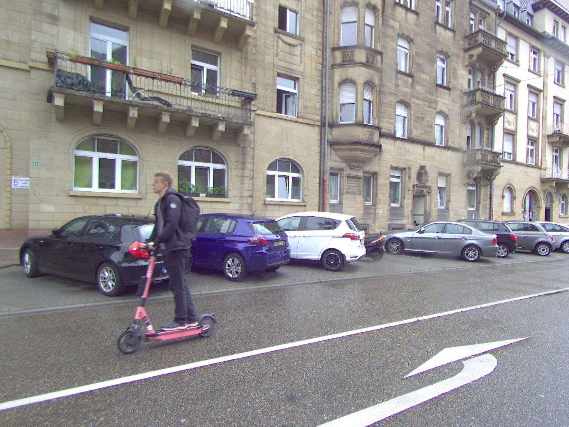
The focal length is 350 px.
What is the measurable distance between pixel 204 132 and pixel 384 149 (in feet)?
33.7

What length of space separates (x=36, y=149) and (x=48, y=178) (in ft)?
2.91

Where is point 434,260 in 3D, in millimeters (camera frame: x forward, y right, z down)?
(12136, 5238, 1577)

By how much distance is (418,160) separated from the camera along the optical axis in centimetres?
2061

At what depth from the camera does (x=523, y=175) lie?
27153 mm

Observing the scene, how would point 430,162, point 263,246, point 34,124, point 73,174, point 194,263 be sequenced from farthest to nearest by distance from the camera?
point 430,162 → point 73,174 → point 34,124 → point 263,246 → point 194,263

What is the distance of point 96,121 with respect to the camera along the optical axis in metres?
11.6

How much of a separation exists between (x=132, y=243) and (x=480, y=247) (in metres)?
12.0

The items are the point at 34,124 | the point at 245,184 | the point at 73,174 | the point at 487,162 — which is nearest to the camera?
the point at 34,124

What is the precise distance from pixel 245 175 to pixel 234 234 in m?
6.77

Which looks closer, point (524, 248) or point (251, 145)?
point (251, 145)

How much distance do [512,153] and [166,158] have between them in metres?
25.6

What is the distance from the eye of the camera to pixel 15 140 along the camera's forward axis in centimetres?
1092

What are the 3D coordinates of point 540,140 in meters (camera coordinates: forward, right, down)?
(28.54, 21.11, -5.82)

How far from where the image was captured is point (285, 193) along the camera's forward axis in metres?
16.2

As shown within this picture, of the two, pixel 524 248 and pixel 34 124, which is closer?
pixel 34 124

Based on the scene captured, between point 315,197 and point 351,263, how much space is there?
653 cm

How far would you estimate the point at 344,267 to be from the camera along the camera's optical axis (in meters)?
10.00

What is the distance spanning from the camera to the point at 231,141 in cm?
1410

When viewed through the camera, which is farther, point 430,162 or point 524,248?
point 430,162

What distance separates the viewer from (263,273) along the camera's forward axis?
876cm

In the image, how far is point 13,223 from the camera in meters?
10.9

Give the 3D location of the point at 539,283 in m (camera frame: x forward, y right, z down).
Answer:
(8.26, 6.11, 1.62)
